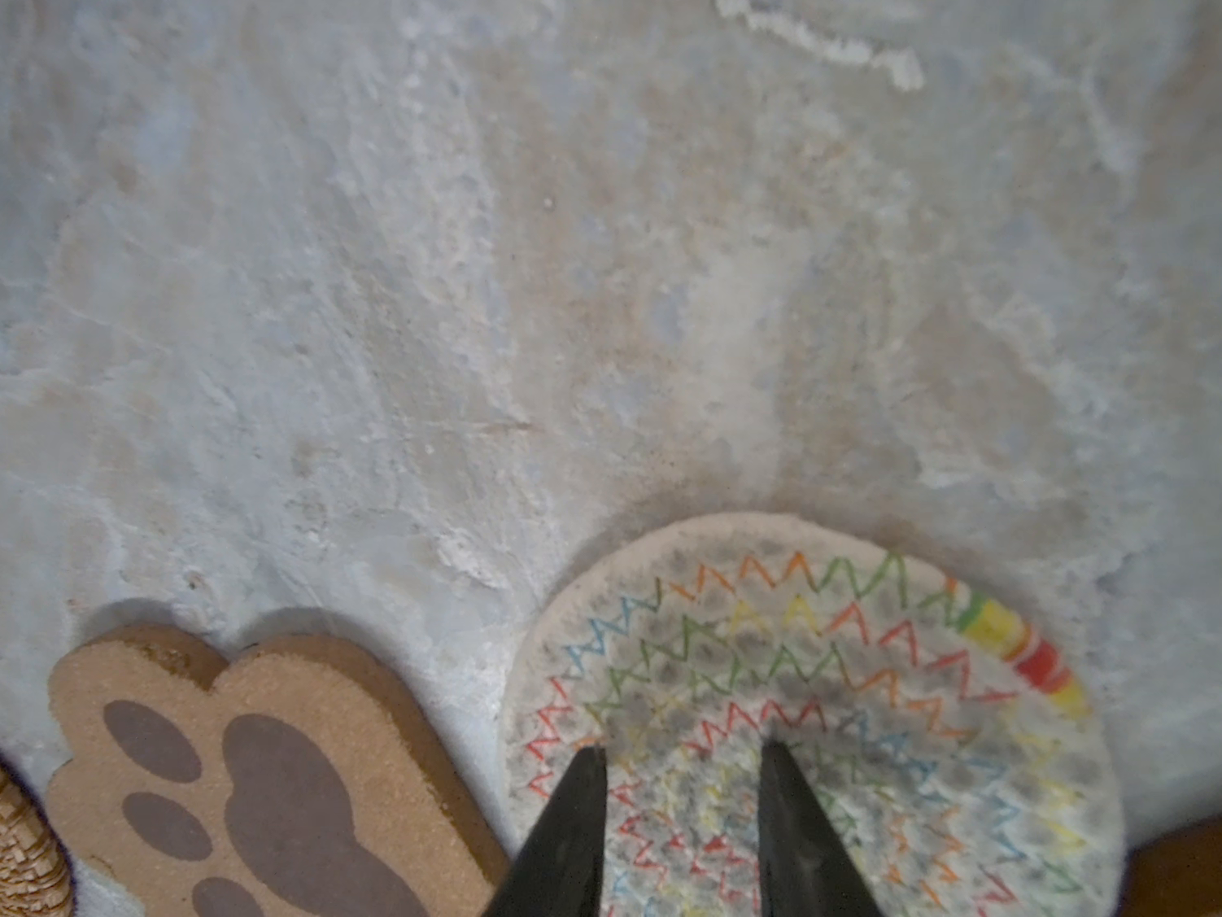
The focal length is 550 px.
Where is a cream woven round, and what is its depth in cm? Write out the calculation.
Pixel: (813, 700)
Endpoints: (507, 715), (1093, 715)
Span in the image = 1093 - 507 = 586 px
True span ≈ 9.9 cm
Depth = focal length * true span / span in the image = 550 * 9.9 / 586 = 9.3 cm
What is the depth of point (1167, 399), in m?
0.074
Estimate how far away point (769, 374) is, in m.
0.083
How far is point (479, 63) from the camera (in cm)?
7.8
